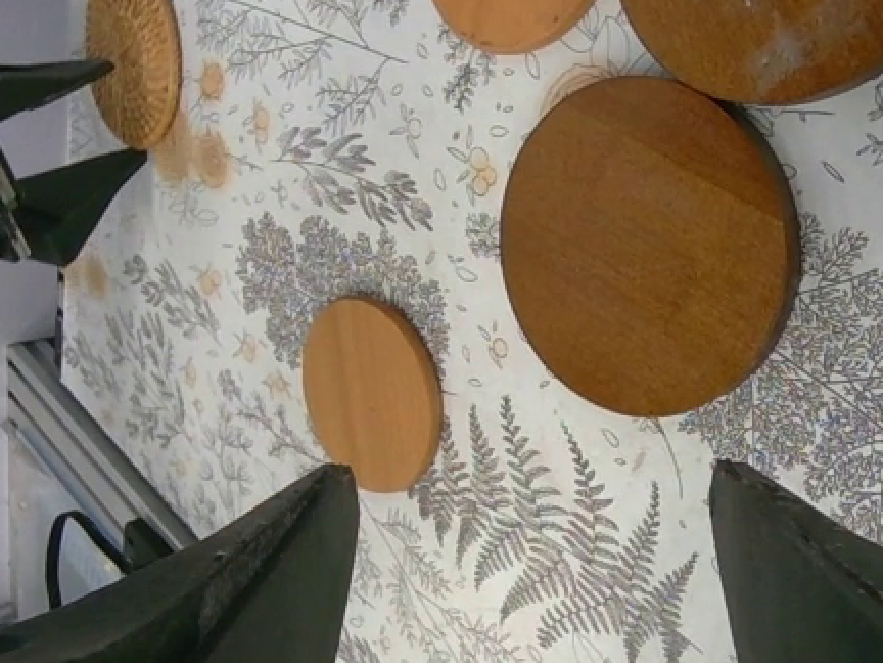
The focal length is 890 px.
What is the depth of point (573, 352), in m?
0.31
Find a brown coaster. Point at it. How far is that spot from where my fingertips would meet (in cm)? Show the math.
Where the fingertips would meet: at (533, 481), depth ≈ 14.9 cm
Brown coaster: at (646, 217), depth ≈ 27.8 cm
Ahead = object depth − fingertip depth = 27.8 − 14.9 = 12.9 cm
Right of the fingertips ≈ 3.5 cm
Down from the fingertips ≈ -6.7 cm
Straight-line distance = √(ahead² + right² + down²) = √(12.9² + 3.5² + (-6.7)²) = 15.0 cm
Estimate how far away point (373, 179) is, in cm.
37.5
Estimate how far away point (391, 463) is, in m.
0.39
